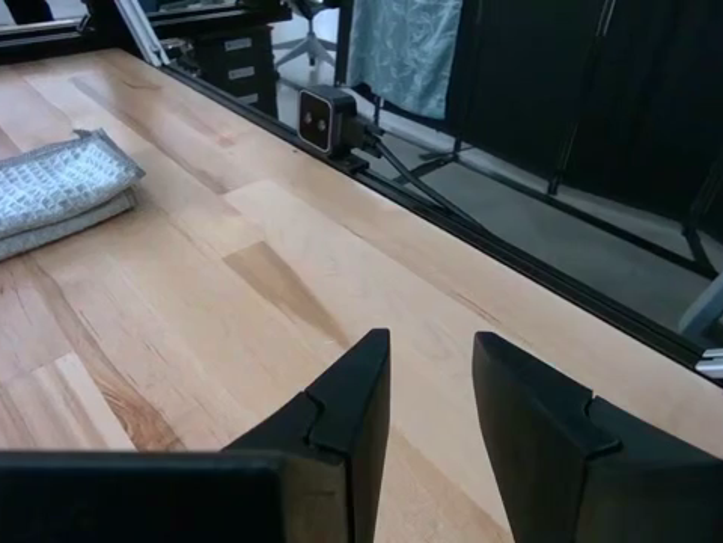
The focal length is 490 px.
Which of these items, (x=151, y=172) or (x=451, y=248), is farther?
(x=151, y=172)

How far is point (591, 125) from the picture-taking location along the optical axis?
2110mm

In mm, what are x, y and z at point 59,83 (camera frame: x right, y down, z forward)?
(-387, -241, 648)

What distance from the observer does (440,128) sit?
2888 millimetres

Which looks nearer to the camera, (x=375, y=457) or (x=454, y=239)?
(x=375, y=457)

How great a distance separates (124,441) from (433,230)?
9.72 inches

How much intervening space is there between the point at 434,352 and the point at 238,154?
1.008 ft

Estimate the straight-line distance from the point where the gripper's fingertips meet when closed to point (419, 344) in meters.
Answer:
0.176

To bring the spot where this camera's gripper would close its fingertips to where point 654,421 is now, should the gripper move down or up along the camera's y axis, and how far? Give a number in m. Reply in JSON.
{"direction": "down", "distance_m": 0.056}

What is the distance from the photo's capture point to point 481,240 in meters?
0.365

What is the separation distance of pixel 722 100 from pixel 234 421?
2.076m

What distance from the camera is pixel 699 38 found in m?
1.645

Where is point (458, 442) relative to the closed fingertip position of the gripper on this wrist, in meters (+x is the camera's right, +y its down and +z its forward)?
(0.030, 0.062, 0.122)

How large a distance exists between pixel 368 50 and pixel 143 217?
10.188 feet

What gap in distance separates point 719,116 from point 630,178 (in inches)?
16.50

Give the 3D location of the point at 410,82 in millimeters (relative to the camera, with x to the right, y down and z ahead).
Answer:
(300, -1145, 2949)

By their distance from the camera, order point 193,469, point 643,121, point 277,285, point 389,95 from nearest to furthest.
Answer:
point 193,469, point 277,285, point 643,121, point 389,95

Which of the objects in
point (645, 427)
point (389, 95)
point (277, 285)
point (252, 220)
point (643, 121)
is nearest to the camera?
point (645, 427)

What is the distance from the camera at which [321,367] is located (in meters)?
0.273

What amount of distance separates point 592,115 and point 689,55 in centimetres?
44.0

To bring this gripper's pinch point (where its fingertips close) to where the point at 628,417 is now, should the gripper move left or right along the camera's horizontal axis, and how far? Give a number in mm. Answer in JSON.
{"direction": "right", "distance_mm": 20}

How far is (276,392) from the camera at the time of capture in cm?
25.9

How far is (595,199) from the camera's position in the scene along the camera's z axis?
2.227 m

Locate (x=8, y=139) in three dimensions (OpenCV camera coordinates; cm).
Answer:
(-35.6, -13.3, 51.2)

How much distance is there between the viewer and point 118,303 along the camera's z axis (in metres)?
0.314

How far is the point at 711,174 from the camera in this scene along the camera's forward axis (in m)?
1.776

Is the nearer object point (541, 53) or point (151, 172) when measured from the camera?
point (151, 172)
